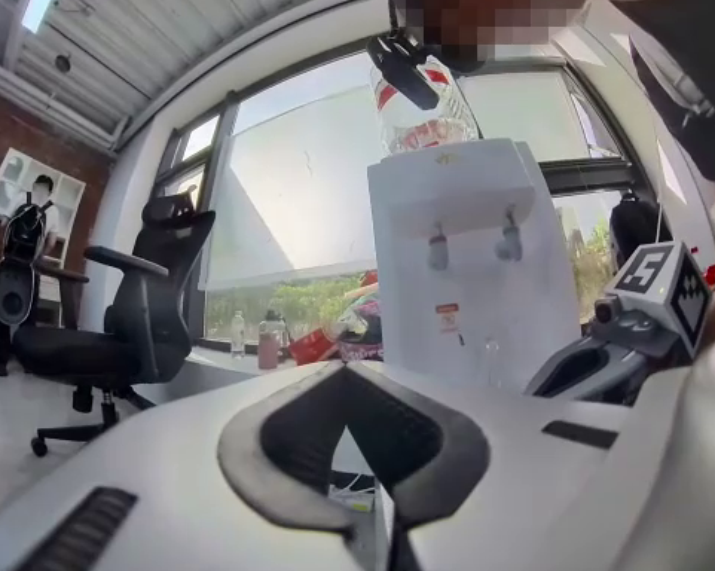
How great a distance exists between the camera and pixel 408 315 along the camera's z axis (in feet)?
1.09

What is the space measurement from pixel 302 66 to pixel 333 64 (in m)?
0.29

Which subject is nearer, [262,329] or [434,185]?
[434,185]

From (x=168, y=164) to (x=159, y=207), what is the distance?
163.0cm

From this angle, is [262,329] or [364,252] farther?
[364,252]

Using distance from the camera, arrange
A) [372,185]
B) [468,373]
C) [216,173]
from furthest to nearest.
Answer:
1. [216,173]
2. [372,185]
3. [468,373]

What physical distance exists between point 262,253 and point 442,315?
1.11m

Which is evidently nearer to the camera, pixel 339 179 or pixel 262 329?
pixel 262 329

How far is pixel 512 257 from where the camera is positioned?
31.0 centimetres

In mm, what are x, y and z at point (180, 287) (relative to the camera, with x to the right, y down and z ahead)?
(-635, 25, 679)

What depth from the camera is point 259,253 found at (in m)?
1.20

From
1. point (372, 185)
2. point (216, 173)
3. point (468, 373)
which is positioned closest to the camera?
point (468, 373)

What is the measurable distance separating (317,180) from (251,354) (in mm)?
988

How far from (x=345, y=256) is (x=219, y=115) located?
188.0cm

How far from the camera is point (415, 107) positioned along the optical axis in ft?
1.29

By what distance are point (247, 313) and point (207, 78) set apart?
211.1cm

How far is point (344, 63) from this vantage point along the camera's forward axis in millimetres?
1227

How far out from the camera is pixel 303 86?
130.4cm

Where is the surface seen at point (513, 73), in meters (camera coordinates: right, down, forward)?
(0.959, -1.201, 0.827)

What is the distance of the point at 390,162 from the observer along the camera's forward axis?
348 millimetres

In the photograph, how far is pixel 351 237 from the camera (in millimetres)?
1044

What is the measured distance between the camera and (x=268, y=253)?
1.18 meters

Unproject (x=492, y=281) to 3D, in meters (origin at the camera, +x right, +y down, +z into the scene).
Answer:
(0.205, -0.002, 0.316)
